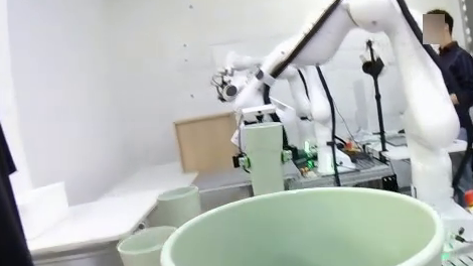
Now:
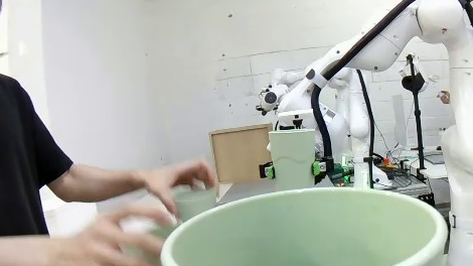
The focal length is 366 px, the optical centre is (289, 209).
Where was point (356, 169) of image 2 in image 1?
[320, 153]
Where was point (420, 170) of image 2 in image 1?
[382, 153]
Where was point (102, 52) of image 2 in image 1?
[65, 47]
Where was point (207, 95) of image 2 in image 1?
[169, 86]
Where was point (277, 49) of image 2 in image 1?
[237, 39]
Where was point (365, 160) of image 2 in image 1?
[328, 144]
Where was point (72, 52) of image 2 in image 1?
[37, 48]
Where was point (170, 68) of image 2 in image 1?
[132, 60]
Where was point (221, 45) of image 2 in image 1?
[182, 36]
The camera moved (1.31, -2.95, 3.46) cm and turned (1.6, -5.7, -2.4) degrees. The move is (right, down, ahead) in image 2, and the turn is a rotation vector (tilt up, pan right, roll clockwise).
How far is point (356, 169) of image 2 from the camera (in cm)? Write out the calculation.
Same point in image 1: (320, 153)
Lens distortion: small
Corrected for the turn = (320, 153) rotated by (-1.6, 5.7, 2.4) degrees = (359, 165)
Parallax in y = 165 − 169 = -4 px, too small to triangulate
Depth ≈ 221.2 cm
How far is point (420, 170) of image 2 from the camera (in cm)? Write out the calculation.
Same point in image 1: (382, 153)
Lens distortion: too large to triangulate
Depth ≈ 221.9 cm
